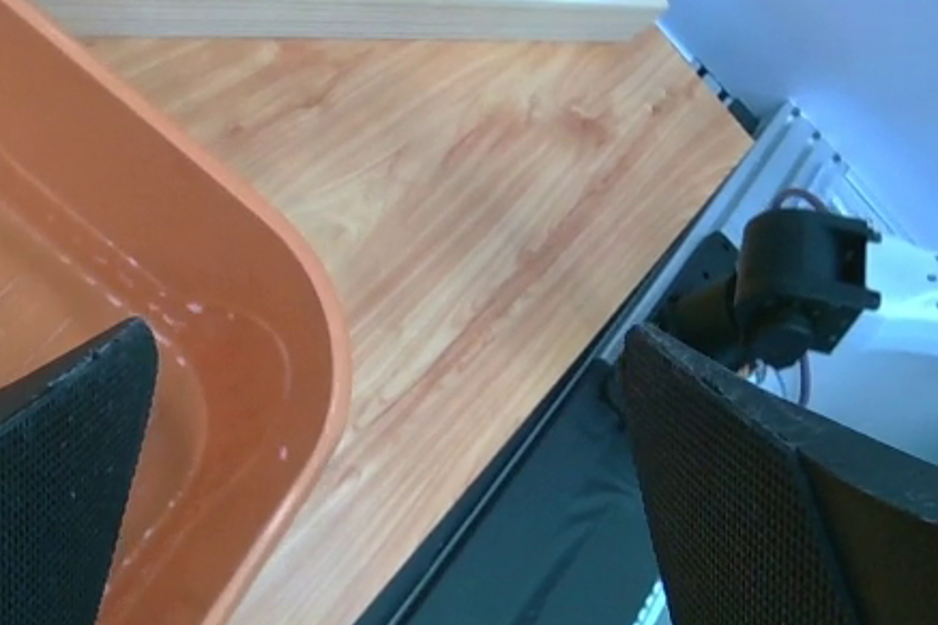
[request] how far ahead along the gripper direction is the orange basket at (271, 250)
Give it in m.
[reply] 0.129m
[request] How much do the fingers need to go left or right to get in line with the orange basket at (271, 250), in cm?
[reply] 4.7cm to the left
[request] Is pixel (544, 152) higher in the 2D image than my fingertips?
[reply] yes
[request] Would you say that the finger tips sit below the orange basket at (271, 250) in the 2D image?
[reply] yes
